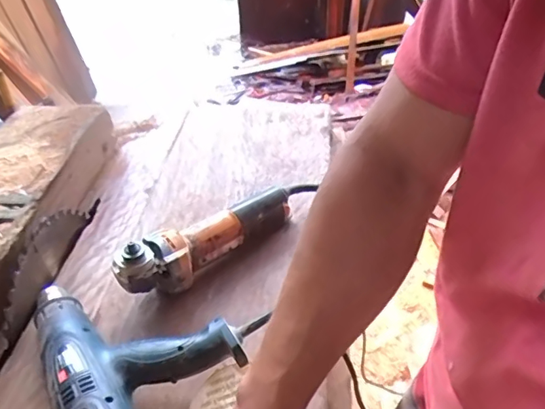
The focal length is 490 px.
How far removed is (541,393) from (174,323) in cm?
43.7

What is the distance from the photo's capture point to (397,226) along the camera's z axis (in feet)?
1.23

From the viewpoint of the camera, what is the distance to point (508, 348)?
321 millimetres

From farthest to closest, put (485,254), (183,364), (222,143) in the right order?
(222,143)
(183,364)
(485,254)

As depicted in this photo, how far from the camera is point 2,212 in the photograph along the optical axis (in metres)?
0.80

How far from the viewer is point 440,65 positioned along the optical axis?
305mm

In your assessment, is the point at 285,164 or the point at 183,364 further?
the point at 285,164

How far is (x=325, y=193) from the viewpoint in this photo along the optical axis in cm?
37.4

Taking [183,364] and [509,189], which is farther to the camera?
[183,364]

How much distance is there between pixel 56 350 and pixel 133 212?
324 mm

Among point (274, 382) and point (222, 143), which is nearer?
point (274, 382)

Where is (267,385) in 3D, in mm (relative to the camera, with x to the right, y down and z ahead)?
(-4, 138, 375)

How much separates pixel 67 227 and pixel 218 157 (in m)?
0.29

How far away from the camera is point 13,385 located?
56.1 centimetres

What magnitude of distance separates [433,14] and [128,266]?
0.44 metres

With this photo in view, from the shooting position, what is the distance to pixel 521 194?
28.6 centimetres

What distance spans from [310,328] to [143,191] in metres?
0.55

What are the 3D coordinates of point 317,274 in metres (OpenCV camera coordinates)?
(0.034, 0.053, 0.372)

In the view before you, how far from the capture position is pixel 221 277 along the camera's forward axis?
26.44 inches

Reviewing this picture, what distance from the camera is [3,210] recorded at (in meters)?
0.81

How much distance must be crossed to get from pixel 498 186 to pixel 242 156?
629mm

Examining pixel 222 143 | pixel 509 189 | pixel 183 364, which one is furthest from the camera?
pixel 222 143

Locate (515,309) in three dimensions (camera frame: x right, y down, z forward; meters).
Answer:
(0.160, 0.069, 0.323)
